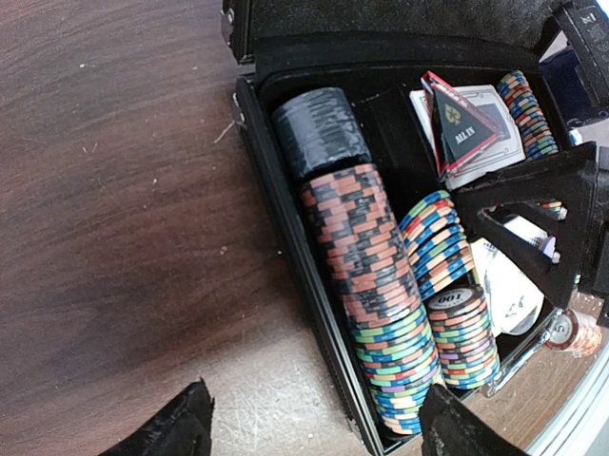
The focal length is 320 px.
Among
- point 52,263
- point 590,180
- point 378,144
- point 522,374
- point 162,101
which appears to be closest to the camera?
point 590,180

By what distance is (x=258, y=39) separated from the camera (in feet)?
0.412

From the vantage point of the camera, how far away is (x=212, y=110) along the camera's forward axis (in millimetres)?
159

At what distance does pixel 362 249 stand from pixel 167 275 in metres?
0.092

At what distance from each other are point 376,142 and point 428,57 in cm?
6.5

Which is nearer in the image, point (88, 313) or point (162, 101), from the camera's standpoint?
point (88, 313)

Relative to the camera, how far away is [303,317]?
0.164m

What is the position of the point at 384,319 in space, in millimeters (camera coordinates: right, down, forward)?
(31, 35, 132)

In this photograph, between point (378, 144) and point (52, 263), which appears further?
point (378, 144)

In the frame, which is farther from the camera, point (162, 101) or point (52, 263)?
point (162, 101)

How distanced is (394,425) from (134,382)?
0.131 meters

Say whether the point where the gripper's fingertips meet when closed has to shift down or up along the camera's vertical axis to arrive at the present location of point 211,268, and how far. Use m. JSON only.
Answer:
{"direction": "up", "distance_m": 0.038}

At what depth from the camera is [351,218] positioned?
0.131m

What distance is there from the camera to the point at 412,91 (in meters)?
0.176

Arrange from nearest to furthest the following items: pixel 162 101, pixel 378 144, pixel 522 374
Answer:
pixel 162 101
pixel 378 144
pixel 522 374

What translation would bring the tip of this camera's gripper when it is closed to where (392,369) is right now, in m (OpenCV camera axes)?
(0.035, 0.006, 0.040)

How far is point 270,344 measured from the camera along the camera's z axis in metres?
0.157

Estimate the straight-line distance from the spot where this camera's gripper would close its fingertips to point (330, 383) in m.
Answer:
0.078

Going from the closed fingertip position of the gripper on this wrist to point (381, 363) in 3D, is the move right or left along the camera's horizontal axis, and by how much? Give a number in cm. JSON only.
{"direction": "right", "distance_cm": 3.0}

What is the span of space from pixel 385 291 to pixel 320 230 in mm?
38

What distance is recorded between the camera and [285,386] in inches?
6.18

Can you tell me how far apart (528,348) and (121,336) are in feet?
0.941

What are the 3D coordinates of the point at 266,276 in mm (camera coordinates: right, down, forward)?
(-23, 20, 160)

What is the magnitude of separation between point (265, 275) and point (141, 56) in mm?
145

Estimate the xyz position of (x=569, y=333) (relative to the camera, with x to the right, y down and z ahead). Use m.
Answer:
(0.219, 0.082, 0.205)

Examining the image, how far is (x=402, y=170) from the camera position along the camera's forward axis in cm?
18.2

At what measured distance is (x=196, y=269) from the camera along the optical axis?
14.9cm
